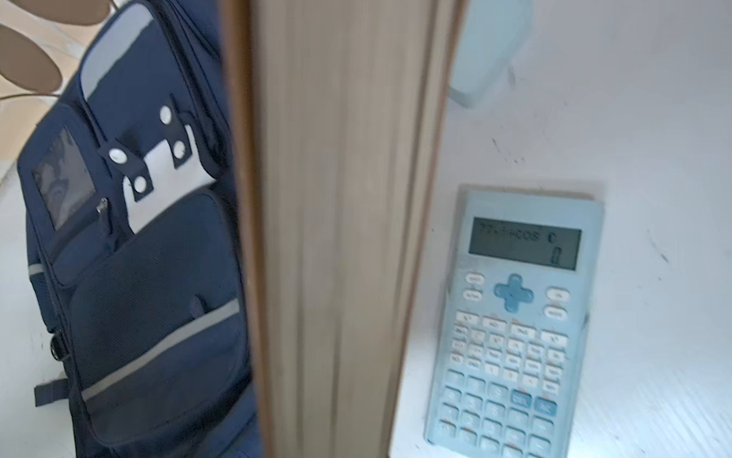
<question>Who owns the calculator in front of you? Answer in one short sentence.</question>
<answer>I can't tell from the photo who owns the calculator.</answer>
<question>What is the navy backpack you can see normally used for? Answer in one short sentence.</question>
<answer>It is used for carrying belongings such as books and school supplies.</answer>
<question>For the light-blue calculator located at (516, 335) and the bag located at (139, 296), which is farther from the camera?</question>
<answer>bag</answer>
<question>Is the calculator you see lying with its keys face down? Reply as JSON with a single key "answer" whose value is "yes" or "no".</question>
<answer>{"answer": "no"}</answer>
